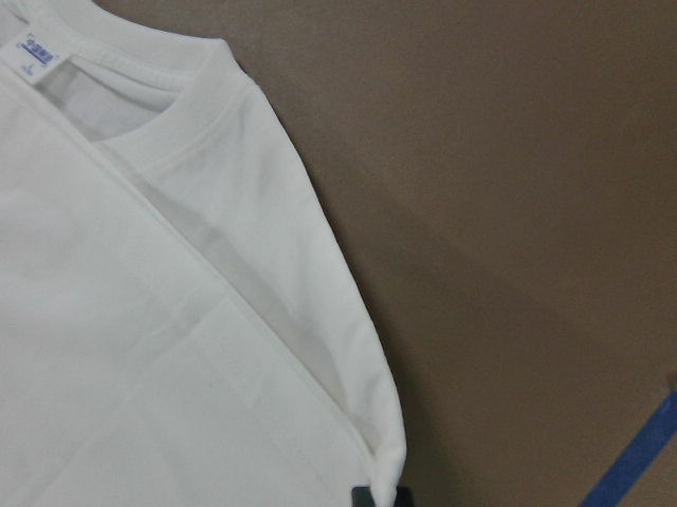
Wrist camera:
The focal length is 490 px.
**What distance separates pixel (273, 263) from the camera in cm?**
20.9 centimeters

**Measure pixel (154, 131) to pixel (246, 461), straight line. Use cm.**
15.2 centimeters

**From the camera, how far is pixel (81, 305) in cm?**
22.4 centimeters

**Say the depth of pixel (604, 194). Use cm.**
19.3 centimeters

**Need depth of pixel (246, 461) from the camera. Use cm.**
19.8 centimeters

